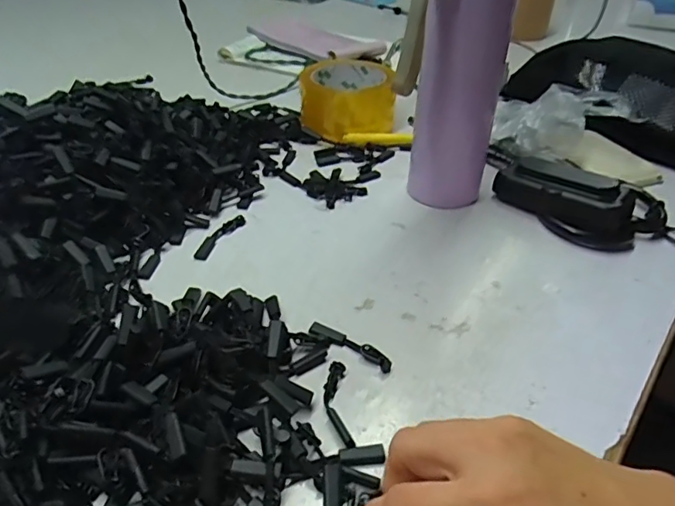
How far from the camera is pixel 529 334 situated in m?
0.347

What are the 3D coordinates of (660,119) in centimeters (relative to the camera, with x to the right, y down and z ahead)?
(30.6, -12.6, 50.0)

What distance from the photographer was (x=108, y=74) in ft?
3.908

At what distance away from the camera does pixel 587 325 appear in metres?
0.356

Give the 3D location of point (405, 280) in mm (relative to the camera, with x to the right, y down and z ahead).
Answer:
(49, 20, 383)

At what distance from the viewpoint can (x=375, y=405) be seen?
11.75 inches

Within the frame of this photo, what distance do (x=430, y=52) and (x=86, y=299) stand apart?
302 millimetres

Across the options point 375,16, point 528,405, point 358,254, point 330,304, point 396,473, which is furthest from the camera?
point 375,16

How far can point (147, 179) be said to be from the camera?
42.6cm

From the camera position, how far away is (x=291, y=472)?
0.864ft

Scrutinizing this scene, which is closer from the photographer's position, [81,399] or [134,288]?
[81,399]

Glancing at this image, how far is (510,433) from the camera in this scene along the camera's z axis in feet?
0.685

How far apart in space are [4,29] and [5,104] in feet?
3.033

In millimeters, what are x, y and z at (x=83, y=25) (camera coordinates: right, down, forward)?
(-542, -486, 1132)

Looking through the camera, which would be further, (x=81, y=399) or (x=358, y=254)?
(x=358, y=254)

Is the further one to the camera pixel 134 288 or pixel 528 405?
pixel 134 288

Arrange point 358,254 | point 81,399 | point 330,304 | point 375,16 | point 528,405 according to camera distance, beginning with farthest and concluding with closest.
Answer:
1. point 375,16
2. point 358,254
3. point 330,304
4. point 528,405
5. point 81,399

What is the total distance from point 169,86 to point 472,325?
1.036m

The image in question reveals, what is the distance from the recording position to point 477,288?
0.374m

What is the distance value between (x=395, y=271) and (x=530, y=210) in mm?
145

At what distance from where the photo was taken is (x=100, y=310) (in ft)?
1.128

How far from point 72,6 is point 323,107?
2.837ft

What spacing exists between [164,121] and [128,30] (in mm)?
807
